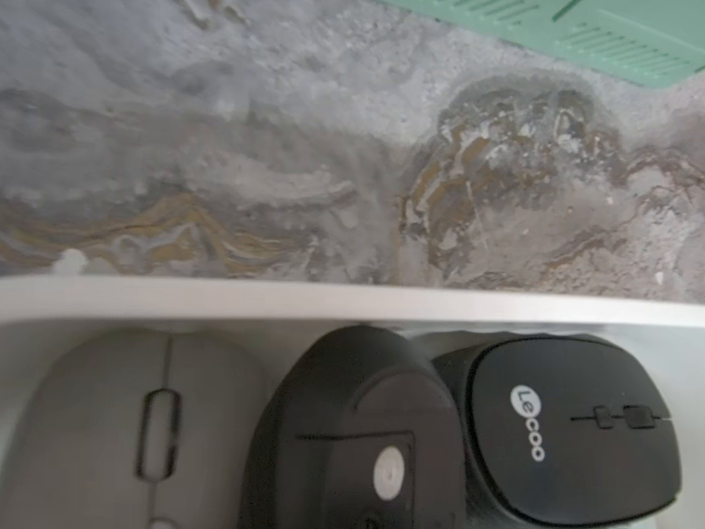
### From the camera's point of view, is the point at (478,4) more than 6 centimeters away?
yes

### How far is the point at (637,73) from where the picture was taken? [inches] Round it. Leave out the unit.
7

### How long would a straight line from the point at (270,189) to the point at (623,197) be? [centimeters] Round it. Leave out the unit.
15

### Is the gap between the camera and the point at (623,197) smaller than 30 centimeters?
yes

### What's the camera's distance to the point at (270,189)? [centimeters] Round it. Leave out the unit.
14

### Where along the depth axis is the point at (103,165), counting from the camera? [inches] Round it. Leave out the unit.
5

